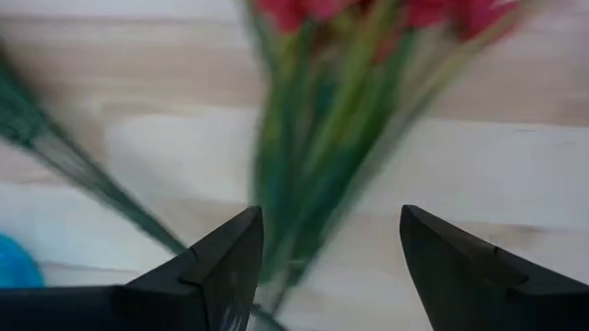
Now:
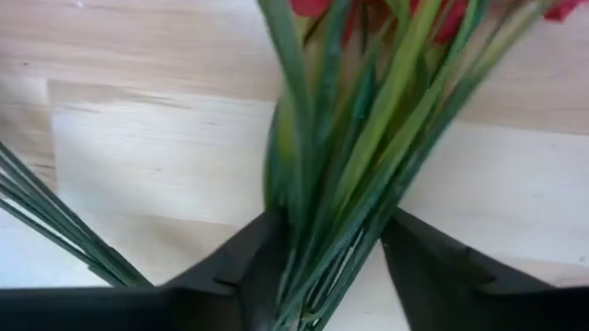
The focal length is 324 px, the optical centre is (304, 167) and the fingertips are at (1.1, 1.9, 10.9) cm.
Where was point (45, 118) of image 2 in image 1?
[100, 130]
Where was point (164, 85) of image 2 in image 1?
[182, 101]
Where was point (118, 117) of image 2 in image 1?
[151, 126]
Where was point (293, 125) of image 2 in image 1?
[274, 118]
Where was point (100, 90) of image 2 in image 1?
[138, 107]
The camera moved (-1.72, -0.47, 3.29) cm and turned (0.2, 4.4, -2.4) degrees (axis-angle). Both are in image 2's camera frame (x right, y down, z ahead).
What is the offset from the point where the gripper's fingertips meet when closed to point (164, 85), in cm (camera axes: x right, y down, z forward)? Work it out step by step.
Match in image 1: (182, 101)
Lens distortion: small
Corrected for the turn = (182, 101) rotated by (-0.2, -4.4, 2.4) degrees = (156, 94)
Disparity in y = 94 - 85 = 9 px, too small to triangulate
Depth by eye: about 9.4 cm
Right of the camera = (x - centre x) * depth / focal length = (164 - 304) * 9.4 / 324 = -4.1 cm
Down from the camera = (y - centre y) * depth / focal length = (85 - 167) * 9.4 / 324 = -2.4 cm
Offset = (right, down, depth) - fingertips = (-4.1, -2.4, 9.4) - (1.1, 1.9, 10.9) = (-5.2, -4.3, -1.5) cm
Between the fingers? no
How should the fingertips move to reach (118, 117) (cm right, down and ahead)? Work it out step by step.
Match in image 1: (151, 126)
Lens distortion: small
Corrected for the turn = (151, 126) rotated by (-0.2, -4.4, 2.4) degrees = (121, 118)
Disparity in x = 121 - 118 = 3 px, too small to triangulate
Depth by eye: about 9.7 cm
Right of the camera = (x - centre x) * depth / focal length = (118 - 304) * 9.7 / 324 = -5.6 cm
Down from the camera = (y - centre y) * depth / focal length = (117 - 167) * 9.7 / 324 = -1.5 cm
Offset = (right, down, depth) - fingertips = (-5.6, -1.5, 9.7) - (1.1, 1.9, 10.9) = (-6.7, -3.4, -1.2) cm
Between the fingers? no
